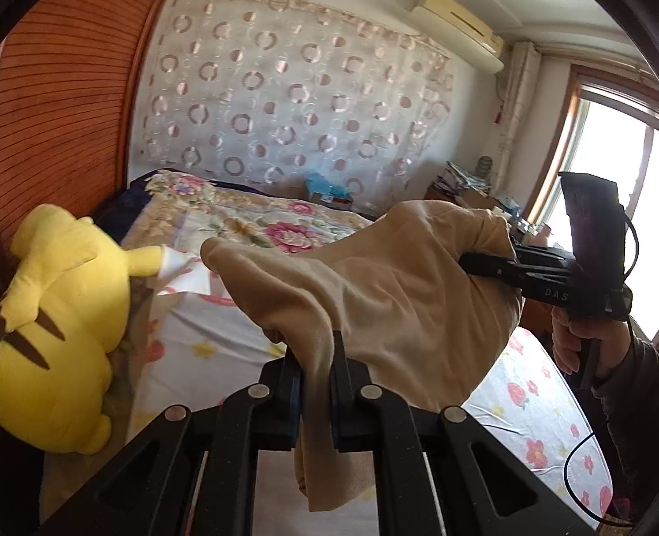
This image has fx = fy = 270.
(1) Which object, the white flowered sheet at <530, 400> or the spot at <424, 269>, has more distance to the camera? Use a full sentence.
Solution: For the white flowered sheet at <530, 400> versus the spot at <424, 269>, the deeper object is the white flowered sheet at <530, 400>.
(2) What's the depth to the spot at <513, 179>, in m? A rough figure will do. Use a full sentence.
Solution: The range from the camera to the spot at <513, 179> is 1.7 metres.
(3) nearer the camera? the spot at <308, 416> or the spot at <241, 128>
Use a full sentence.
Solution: Checking the spot at <308, 416> against the spot at <241, 128>, the one with less depth is the spot at <308, 416>.
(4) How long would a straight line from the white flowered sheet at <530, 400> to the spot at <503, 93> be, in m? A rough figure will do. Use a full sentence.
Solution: The Euclidean distance from the white flowered sheet at <530, 400> to the spot at <503, 93> measures 2.5 metres.
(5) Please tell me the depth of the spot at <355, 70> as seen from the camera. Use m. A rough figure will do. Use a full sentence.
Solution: Seen from the camera, the spot at <355, 70> lies at a depth of 1.5 metres.
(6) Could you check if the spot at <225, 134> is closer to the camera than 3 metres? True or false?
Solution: True
